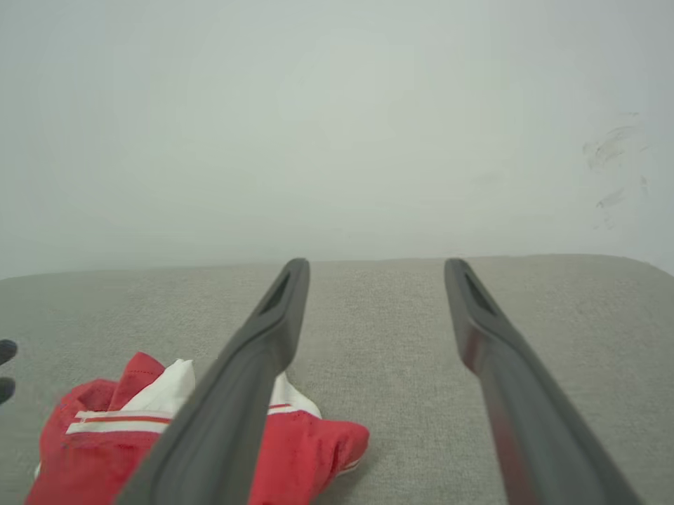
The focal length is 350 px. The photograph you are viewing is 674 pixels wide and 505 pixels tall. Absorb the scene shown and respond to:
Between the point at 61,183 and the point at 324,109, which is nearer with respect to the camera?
the point at 324,109

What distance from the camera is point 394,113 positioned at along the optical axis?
0.551m

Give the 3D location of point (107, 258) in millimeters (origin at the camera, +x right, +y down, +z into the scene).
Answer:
(-489, 12, 776)

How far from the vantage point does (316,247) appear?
0.682 metres

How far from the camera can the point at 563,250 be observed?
23.60 inches

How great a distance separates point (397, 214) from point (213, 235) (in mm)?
364

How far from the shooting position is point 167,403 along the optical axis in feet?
0.809

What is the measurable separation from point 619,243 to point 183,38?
2.731ft

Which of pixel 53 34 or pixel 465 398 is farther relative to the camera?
pixel 53 34

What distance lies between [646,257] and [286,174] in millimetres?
690

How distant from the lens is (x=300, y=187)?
632 mm

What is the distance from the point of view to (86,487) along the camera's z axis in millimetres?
193

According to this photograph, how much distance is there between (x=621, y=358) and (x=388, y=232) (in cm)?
42.0

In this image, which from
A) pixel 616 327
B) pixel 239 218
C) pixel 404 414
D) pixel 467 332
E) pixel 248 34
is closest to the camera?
pixel 467 332

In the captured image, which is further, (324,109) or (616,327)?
(324,109)

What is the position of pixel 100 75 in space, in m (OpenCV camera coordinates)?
(-0.403, -0.302, 0.606)

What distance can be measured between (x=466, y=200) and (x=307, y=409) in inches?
18.30

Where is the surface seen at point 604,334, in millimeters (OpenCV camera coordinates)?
(259, 80, 304)

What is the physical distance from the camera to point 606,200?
21.51 inches

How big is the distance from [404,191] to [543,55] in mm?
296

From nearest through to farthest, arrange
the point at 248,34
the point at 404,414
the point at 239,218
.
the point at 404,414 → the point at 248,34 → the point at 239,218

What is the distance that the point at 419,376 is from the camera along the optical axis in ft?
0.945

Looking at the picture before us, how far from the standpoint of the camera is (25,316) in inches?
18.53
